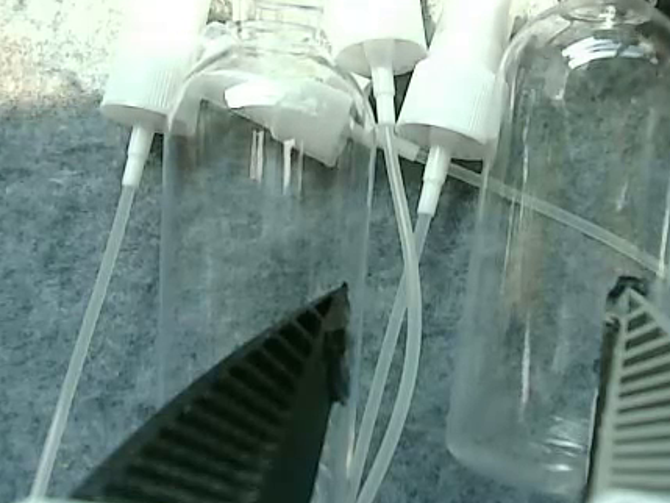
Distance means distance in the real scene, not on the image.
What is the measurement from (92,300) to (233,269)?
0.04 m

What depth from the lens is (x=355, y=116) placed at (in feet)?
0.56

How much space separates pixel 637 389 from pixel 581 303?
2.70 inches

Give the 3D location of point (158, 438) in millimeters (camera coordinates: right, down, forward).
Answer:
(-23, 24, 95)

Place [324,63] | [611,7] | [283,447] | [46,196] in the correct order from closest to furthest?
[283,447]
[611,7]
[324,63]
[46,196]

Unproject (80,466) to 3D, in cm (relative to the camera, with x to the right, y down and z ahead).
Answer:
(-6.4, 5.4, 18.7)

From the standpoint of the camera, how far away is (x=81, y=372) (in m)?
0.19

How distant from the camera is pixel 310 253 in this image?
17.8cm

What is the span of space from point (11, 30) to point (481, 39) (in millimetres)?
135

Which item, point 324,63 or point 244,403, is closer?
point 244,403

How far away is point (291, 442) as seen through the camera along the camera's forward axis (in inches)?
4.00

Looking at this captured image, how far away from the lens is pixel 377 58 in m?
0.17

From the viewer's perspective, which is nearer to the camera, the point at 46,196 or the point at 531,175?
the point at 531,175

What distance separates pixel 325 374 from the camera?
0.400 feet

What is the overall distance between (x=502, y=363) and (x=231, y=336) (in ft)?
0.22

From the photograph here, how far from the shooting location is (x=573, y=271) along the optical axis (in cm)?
16.4

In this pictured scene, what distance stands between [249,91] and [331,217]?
3.7cm

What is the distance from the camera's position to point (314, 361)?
0.12 meters

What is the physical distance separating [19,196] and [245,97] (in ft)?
0.25

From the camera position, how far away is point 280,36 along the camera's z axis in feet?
0.61

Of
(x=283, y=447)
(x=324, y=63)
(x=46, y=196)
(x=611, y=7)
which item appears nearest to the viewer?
(x=283, y=447)

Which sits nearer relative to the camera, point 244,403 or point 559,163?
point 244,403

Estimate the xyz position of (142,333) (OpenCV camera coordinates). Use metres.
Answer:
(-0.049, 0.021, 0.186)
